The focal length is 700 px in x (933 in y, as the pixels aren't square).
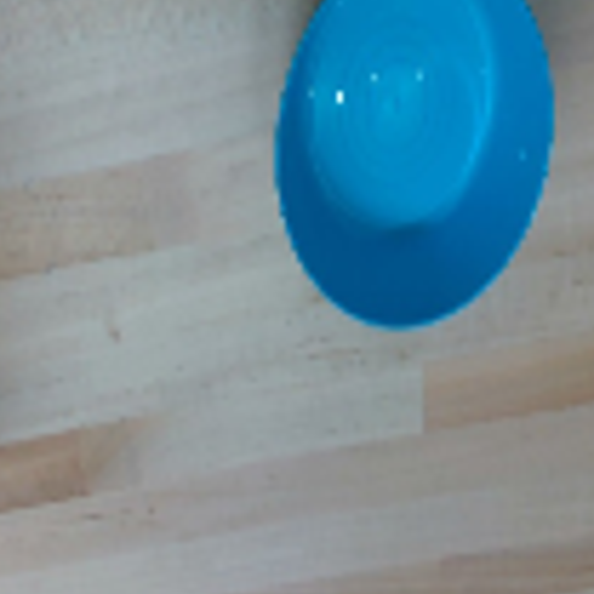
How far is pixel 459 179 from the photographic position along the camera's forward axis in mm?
366

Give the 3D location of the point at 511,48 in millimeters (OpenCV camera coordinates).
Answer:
(101, -88, 340)

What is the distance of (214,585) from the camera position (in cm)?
44.3

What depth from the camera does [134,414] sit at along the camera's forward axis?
0.398 metres

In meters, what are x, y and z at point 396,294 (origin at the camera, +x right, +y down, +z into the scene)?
(0.051, -0.001, 0.361)

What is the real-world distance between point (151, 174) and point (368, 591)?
0.795 ft

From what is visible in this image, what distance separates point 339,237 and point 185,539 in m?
0.175

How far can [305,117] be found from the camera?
1.147ft

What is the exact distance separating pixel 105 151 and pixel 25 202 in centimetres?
4.6

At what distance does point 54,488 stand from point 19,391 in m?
0.052

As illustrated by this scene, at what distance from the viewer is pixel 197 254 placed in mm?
367

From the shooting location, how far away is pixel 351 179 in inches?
14.40

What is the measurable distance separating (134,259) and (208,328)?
0.049m

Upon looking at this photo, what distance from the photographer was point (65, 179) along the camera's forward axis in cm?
35.0

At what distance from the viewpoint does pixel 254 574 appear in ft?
1.450

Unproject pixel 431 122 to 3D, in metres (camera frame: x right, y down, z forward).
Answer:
(0.067, -0.065, 0.356)

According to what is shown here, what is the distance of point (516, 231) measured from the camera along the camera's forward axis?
351 mm

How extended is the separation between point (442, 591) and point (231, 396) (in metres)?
0.172
